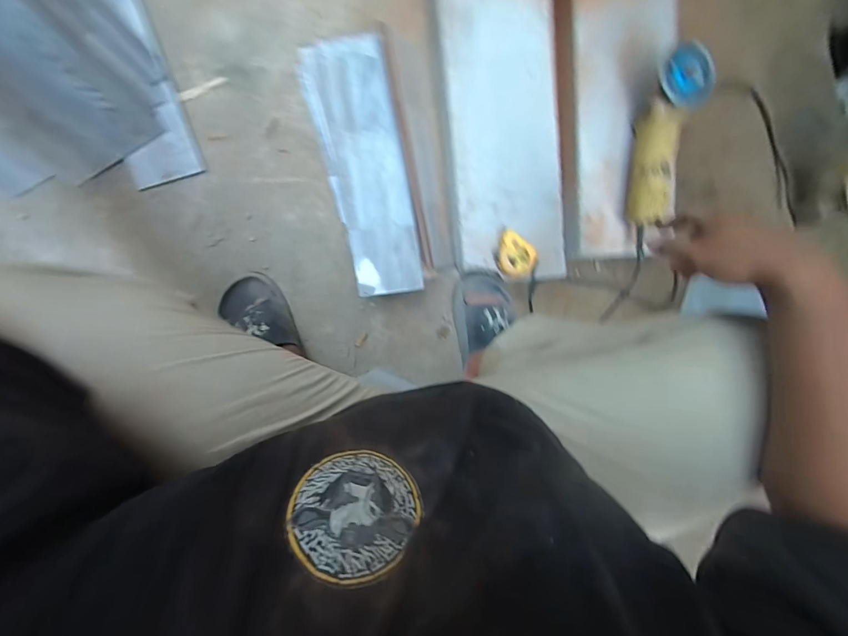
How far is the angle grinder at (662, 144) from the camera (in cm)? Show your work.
Edges: (695, 40), (636, 226)
Physical span ≈ 34.1 cm
Apparent span = √((695 - 636)² + (226 - 40)²) = 195 px
Focal length ≈ 360 px
Distance = focal length × physical span / apparent span = 360 × 34.1 / 195 = 63.0 cm
